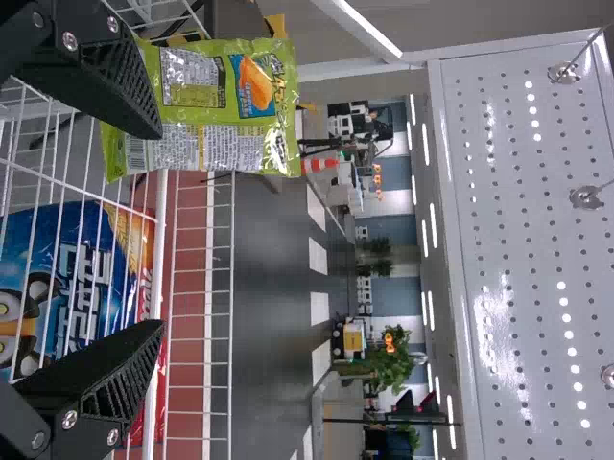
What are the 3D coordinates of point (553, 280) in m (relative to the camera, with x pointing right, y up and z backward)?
(0.247, -0.054, -0.383)

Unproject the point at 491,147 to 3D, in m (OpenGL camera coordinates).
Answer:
(0.201, 0.091, -0.420)

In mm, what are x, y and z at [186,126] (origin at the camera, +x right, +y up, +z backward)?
(-131, 107, -395)

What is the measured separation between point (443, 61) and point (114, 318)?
48.4 centimetres

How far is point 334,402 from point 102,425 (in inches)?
246.07

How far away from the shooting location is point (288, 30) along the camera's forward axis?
192.2 cm

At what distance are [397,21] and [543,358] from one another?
182.5 centimetres

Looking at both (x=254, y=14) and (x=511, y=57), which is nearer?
(x=511, y=57)

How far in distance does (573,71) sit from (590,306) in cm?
25.9

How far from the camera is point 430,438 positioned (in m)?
7.152

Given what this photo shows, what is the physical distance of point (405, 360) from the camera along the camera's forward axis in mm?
6551

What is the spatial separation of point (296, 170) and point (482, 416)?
1.142 ft

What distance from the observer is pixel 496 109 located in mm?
426

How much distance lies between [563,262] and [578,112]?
168 mm

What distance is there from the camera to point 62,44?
9.8 cm

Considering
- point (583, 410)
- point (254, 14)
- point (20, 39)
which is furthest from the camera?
point (254, 14)

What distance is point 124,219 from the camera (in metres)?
0.440

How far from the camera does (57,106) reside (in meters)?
0.537

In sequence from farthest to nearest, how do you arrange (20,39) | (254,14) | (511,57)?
(254,14)
(511,57)
(20,39)

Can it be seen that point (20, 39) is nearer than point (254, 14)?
Yes

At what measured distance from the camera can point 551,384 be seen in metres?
0.365

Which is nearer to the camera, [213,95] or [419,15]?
[213,95]

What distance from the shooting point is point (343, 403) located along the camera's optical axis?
6081 millimetres
